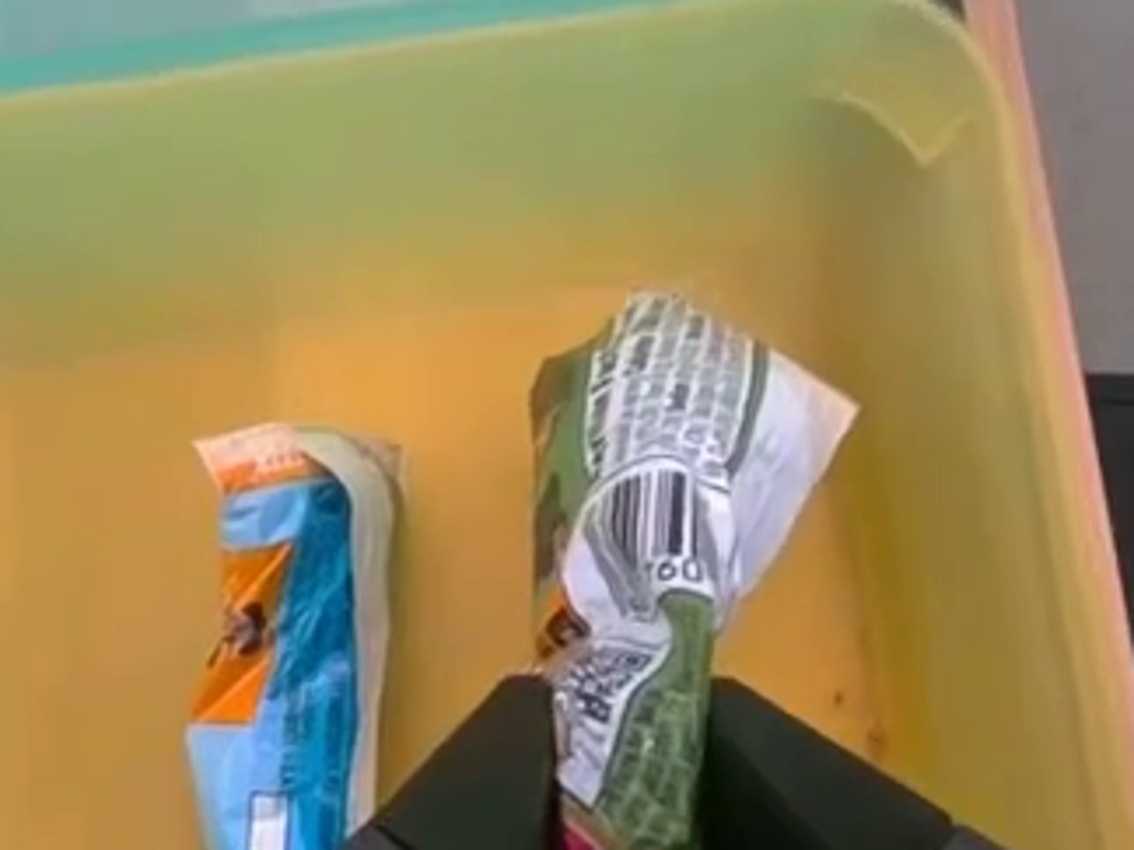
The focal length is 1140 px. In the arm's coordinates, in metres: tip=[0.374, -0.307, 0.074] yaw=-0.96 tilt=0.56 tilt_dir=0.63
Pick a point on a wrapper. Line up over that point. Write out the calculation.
Wrapper: at (621, 753)
Going straight down, the gripper lands at: (614, 745)
Gap right in the image ≈ -0.001 m
Gap up in the image ≈ -0.001 m
Image right, in the arm's axes = (cos(yaw), sin(yaw)) = (cos(-0.96), sin(-0.96)) = (0.574, -0.819)
Image up, in the arm's axes = (-sin(yaw), cos(yaw)) = (0.819, 0.574)
Move = gap right × image right + gap up × image up = -0.001 × (0.574, -0.819) + (-0.001) × (0.819, 0.574) = (-0.001, 0.000) m
Goal = tip + move = (0.374, -0.307) + (-0.001, 0.000) = (0.373, -0.307) m
Distance to move = √((-0.001)² + 0.000²) = 0.001 m
Already lined up (within 0.02 m)? 0.001 < 0.02, so yes
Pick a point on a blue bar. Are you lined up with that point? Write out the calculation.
Blue bar: at (281, 673)
Going straight down, the gripper lands at: (614, 745)
Gap right in the image ≈ -0.043 m
Gap up in the image ≈ 0.012 m
Image right, in the arm's axes = (cos(yaw), sin(yaw)) = (cos(-0.96), sin(-0.96)) = (0.574, -0.819)
Image up, in the arm's axes = (-sin(yaw), cos(yaw)) = (0.819, 0.574)
Move = gap right × image right + gap up × image up = -0.043 × (0.574, -0.819) + 0.012 × (0.819, 0.574) = (-0.015, 0.042) m
Goal = tip + move = (0.374, -0.307) + (-0.015, 0.042) = (0.359, -0.265) m
Distance to move = √((-0.015)² + 0.042²) = 0.045 m
Lined up (within 0.02 m)? 0.045 ≥ 0.02, so no
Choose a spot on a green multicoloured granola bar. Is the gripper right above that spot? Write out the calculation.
Green multicoloured granola bar: at (645, 526)
Going straight down, the gripper lands at: (614, 745)
Gap right in the image ≈ 0.002 m
Gap up in the image ≈ 0.018 m
Image right, in the arm's axes = (cos(yaw), sin(yaw)) = (cos(-0.96), sin(-0.96)) = (0.574, -0.819)
Image up, in the arm's axes = (-sin(yaw), cos(yaw)) = (0.819, 0.574)
Move = gap right × image right + gap up × image up = 0.002 × (0.574, -0.819) + 0.018 × (0.819, 0.574) = (0.016, 0.009) m
Goal = tip + move = (0.374, -0.307) + (0.016, 0.009) = (0.390, -0.298) m
Distance to move = √(0.016² + 0.009²) = 0.018 m
Lined up (within 0.02 m)? 0.018 < 0.02, so yes
